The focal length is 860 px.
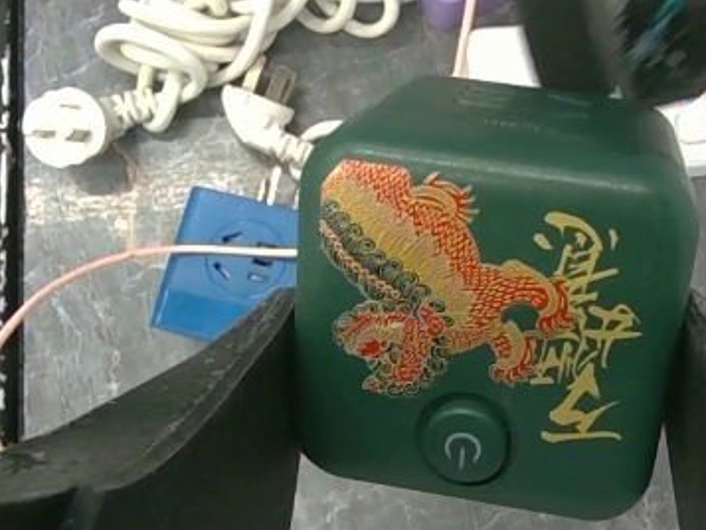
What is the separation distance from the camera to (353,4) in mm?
400

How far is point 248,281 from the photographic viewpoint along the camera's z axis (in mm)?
352

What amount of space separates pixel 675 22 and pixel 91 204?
1.155 feet

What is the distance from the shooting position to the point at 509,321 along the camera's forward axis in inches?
4.65

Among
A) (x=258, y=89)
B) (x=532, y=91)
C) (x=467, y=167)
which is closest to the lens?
(x=467, y=167)

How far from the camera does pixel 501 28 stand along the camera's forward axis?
0.397 meters

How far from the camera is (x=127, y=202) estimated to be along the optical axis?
418 millimetres

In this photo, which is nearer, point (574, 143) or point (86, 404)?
point (574, 143)

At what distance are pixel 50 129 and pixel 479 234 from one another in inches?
12.32

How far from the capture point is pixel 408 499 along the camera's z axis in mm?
394

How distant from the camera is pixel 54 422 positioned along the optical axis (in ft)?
1.327

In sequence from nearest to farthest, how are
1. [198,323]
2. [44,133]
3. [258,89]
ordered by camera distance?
[198,323] < [44,133] < [258,89]

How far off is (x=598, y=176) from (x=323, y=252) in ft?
0.130

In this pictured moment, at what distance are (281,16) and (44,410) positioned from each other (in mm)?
204

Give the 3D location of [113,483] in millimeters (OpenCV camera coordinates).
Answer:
(-19, 18, 76)

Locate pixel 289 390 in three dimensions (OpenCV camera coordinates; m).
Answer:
(-0.009, 0.018, 0.132)

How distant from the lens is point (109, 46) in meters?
0.400

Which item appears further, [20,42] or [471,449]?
[20,42]

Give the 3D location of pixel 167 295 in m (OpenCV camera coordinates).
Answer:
(-0.070, 0.011, 0.352)

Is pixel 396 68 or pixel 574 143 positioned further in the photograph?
pixel 396 68

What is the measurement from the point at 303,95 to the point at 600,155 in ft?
1.064

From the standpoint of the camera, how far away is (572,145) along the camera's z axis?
0.381ft

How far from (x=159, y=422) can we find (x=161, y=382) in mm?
12
